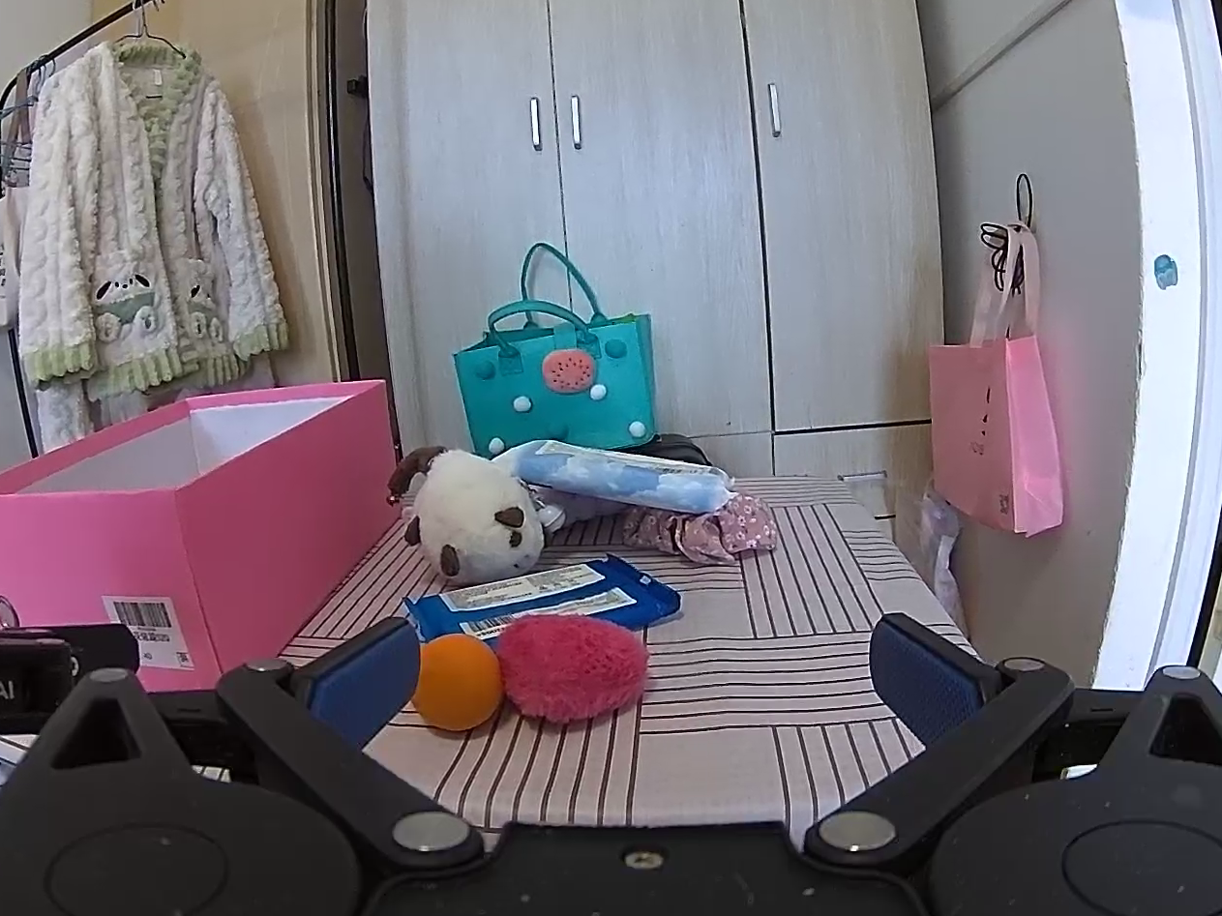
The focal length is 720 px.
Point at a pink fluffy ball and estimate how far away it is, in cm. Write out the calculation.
Position in the image: (562, 666)
Edge pixels: (501, 668), (646, 668)
Span in the image = 646 - 501 = 145 px
Actual span ≈ 6.1 cm
Depth = focal length × actual span / span in the image = 720 × 6.1 / 145 = 30.3 cm
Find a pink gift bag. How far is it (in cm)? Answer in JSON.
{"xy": [992, 422], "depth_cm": 94.3}
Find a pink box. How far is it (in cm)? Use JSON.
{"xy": [218, 517], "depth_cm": 30.2}
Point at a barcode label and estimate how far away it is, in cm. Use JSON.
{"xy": [148, 618], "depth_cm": 28.6}
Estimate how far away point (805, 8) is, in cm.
113.7
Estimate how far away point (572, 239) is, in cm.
125.4
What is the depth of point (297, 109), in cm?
127.1
